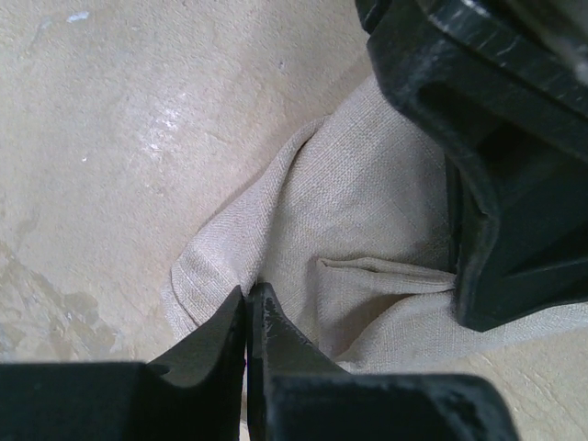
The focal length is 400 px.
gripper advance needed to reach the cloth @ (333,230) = 1.9 cm
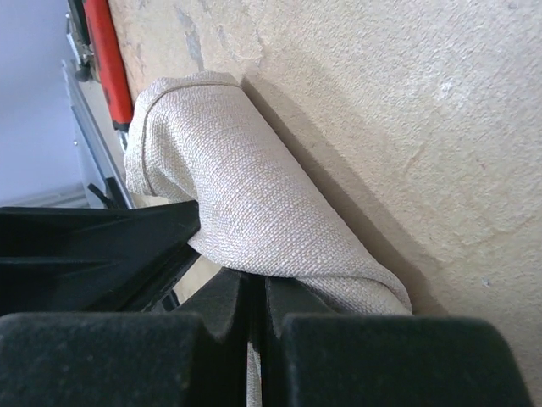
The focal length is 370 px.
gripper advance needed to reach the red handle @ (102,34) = 21.0 cm
